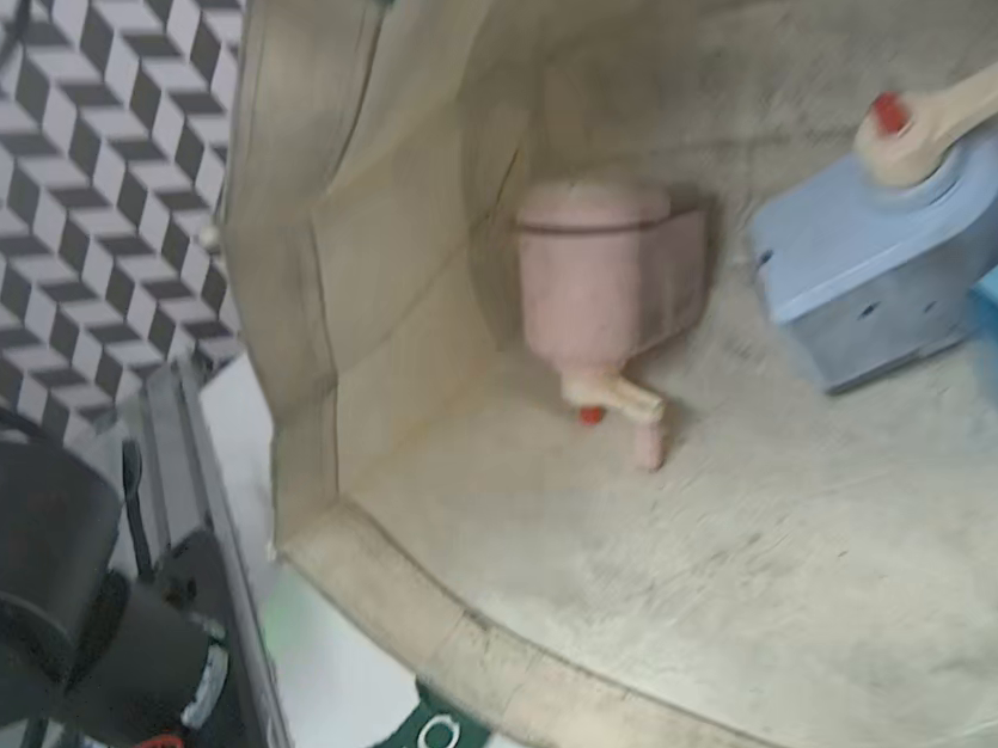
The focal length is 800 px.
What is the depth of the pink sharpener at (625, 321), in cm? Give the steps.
Actual size ≈ 7.3 cm
Opposite edges: (518, 300), (684, 333)
Size in pixels = √((684 − 518)² + (333 − 300)²) = 169 px
Distance from the camera = focal length × actual size / size in pixels = 800 × 7.3 / 169 = 34.6 cm
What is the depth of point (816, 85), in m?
0.309
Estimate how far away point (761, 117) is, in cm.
32.7
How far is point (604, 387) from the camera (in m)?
0.340
